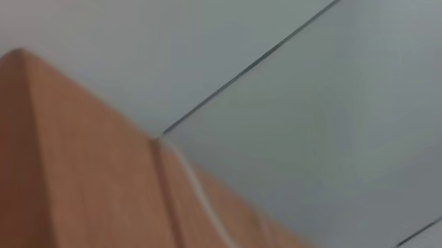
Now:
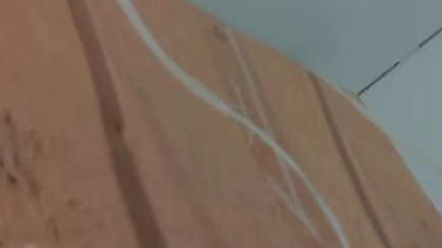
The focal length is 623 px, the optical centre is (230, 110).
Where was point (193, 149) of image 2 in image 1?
out of view
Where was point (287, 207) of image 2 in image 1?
out of view
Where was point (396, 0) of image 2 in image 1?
[395, 195]
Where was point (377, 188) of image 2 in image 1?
out of view
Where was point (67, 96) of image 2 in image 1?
out of view
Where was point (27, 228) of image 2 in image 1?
out of view
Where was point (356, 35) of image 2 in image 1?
[358, 221]
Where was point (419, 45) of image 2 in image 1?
[414, 238]
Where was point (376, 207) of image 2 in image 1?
out of view
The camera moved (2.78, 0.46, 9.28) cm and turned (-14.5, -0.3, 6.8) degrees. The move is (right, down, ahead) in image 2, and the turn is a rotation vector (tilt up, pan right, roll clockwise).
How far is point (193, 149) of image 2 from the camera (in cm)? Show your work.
Match in image 1: out of view, so can't triangulate
Depth by eye: about 23.8 cm
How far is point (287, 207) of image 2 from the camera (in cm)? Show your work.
Match in image 1: out of view, so can't triangulate
Depth by eye: about 26.6 cm
